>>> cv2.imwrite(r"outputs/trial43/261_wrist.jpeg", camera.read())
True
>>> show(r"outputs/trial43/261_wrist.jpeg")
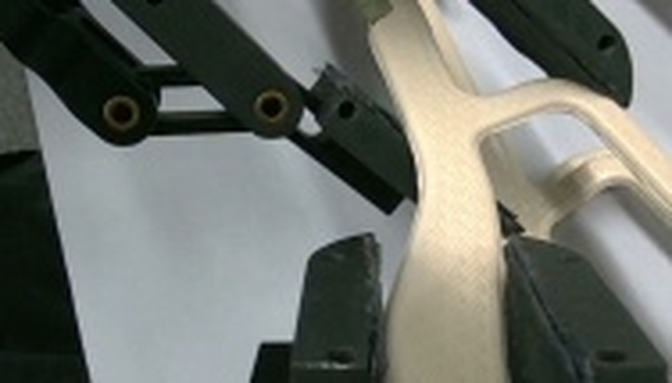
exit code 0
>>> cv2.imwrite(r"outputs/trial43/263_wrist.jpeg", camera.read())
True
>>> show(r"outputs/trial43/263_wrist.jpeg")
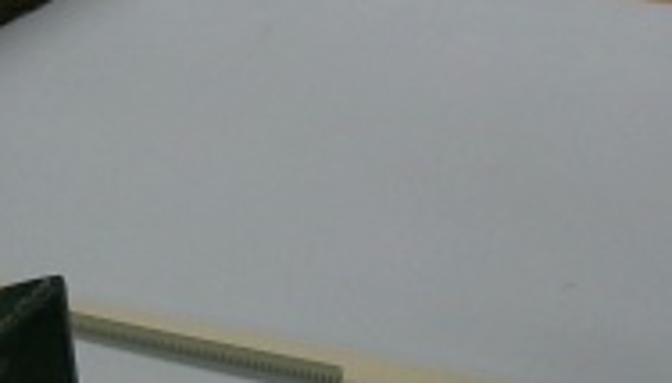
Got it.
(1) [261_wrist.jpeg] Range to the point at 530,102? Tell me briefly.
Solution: I'd say 12.6 cm.
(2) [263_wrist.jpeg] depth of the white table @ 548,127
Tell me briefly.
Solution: About 33.8 cm from the camera.
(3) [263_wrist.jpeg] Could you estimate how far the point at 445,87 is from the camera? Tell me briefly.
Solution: About 37.8 cm from the camera.
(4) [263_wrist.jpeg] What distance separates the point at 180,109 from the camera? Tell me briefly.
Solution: About 40.4 cm from the camera.
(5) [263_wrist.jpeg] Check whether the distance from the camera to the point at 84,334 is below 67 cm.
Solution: Yes.
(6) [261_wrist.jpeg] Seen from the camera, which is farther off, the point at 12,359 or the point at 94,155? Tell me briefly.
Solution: The point at 12,359, by depth.
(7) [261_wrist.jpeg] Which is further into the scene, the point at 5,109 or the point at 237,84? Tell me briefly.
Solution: The point at 5,109 is farther.
